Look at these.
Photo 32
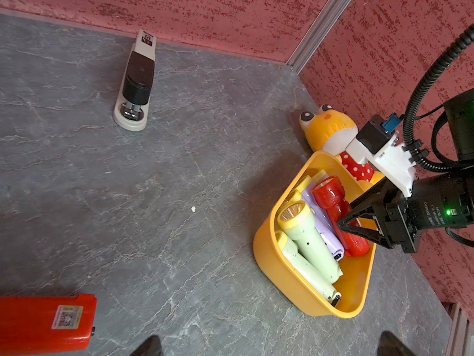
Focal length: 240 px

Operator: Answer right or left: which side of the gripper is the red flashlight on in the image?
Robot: Right
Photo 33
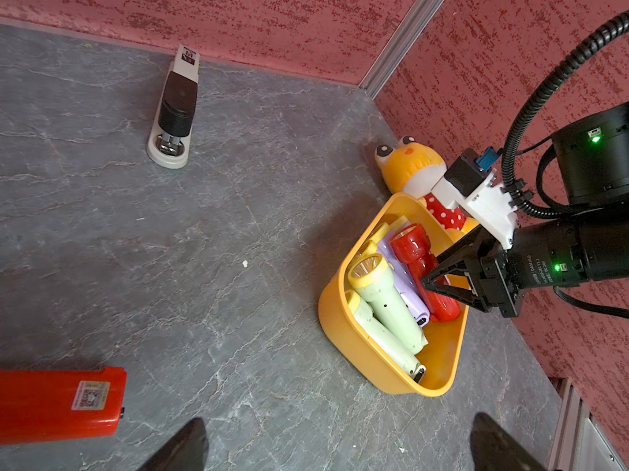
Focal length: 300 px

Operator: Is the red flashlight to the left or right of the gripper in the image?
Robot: Right
